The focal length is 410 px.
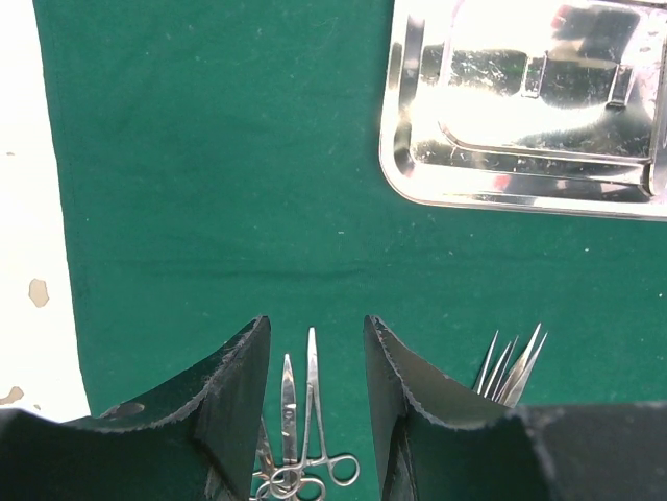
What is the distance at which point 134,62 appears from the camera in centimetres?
22.3

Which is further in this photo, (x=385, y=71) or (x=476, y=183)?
(x=476, y=183)

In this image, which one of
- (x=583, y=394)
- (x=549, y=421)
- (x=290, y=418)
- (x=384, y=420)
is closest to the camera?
(x=549, y=421)

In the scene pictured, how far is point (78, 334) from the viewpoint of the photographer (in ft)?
0.864

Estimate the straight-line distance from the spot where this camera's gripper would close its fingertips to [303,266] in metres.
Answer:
0.121

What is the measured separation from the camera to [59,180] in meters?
0.236

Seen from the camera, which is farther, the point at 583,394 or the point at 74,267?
the point at 583,394

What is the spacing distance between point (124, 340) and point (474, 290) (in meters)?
0.241

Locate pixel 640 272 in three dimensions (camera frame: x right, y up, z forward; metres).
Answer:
(0.222, -0.014, 0.297)

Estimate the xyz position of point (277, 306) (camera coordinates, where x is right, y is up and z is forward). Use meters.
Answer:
(-0.042, -0.035, 0.273)

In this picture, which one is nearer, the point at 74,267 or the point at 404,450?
the point at 404,450

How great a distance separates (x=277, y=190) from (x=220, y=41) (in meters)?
0.088

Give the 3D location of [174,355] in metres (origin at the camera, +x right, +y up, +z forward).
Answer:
(-0.113, -0.069, 0.274)

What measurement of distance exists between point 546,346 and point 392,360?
0.255m

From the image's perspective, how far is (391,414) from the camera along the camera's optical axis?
0.081 m

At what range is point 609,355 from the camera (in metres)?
0.314

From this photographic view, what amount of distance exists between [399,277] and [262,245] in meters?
0.094

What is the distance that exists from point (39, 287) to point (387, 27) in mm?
265

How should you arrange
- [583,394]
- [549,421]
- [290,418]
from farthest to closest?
1. [583,394]
2. [290,418]
3. [549,421]

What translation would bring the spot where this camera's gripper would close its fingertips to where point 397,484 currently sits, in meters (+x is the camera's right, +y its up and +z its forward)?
(0.019, -0.019, -0.073)

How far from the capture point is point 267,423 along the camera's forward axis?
0.298 meters

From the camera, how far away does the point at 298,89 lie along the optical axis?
23.6 centimetres

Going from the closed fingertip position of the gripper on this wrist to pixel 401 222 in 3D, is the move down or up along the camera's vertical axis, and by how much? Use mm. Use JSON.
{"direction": "up", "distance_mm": 45}

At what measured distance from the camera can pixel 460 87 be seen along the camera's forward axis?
24.5cm

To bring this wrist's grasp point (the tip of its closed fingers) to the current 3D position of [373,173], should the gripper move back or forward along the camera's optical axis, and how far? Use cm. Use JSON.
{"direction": "forward", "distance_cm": 10.7}

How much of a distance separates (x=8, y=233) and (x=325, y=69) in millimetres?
214

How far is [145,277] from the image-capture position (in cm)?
25.8
